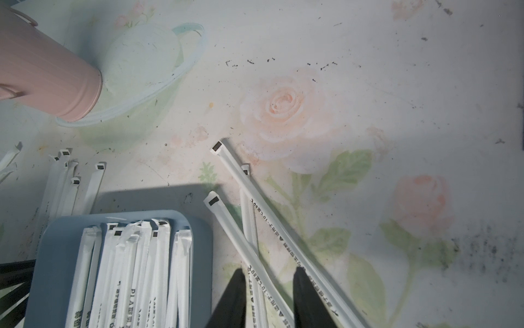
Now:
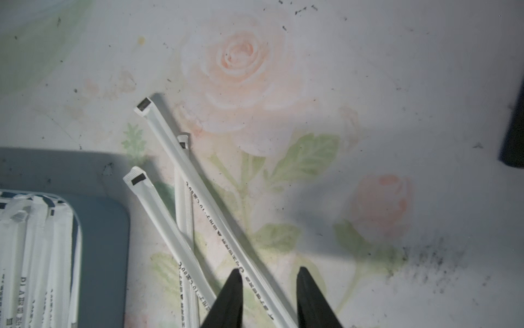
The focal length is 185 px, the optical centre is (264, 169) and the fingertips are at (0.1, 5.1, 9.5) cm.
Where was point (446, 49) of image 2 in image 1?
[448, 73]
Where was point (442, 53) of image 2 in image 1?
[445, 76]
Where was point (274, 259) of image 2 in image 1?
[330, 261]
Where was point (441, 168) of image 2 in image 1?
[470, 164]
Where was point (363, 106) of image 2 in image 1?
[387, 124]
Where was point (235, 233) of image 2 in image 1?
[294, 239]
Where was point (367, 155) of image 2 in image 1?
[398, 161]
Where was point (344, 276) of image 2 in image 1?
[399, 272]
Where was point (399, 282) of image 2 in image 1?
[456, 273]
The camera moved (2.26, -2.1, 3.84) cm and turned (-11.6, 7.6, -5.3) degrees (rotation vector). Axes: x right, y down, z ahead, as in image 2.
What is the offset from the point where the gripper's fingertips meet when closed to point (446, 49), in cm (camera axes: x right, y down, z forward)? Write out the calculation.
Match in image 1: (448, 73)
Lens distortion: small, but non-square pixels can throw off triangulation
Estimated depth ≈ 13.5 cm
Right of the camera ≈ 13.4 cm
Down from the camera ≈ -8.2 cm
Offset = (right, down, depth) − fingertips = (13.4, -8.2, 13.5) − (0.1, 5.1, 9.5) = (13.3, -13.3, 4.0) cm
Would closing now pinch that exact spot? no
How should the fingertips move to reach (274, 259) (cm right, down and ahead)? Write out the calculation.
Match in image 1: (330, 261)
Lens distortion: small
Without the rotation = (330, 261) rotated by (11.6, -7.6, 5.3) degrees = (293, 220)
Disparity in y = 220 − 259 = -39 px
Pixels from centre = 220 − 169 = 51 px
Depth = (focal length × move down − pixels from centre × move ahead) / disparity = (185 × (-2.1) − 51 × 3.84) / (-39) = (-388.5 − 195.84) / (-39) = -584.34 / (-39) = 15.0 cm
Right of the camera ≈ 0.8 cm
Down from the camera ≈ 6.8 cm
Offset = (right, down, depth) − fingertips = (0.8, 6.8, 15.0) − (0.1, 5.1, 9.5) = (0.7, 1.7, 5.5) cm
Would closing now pinch that exact spot? no
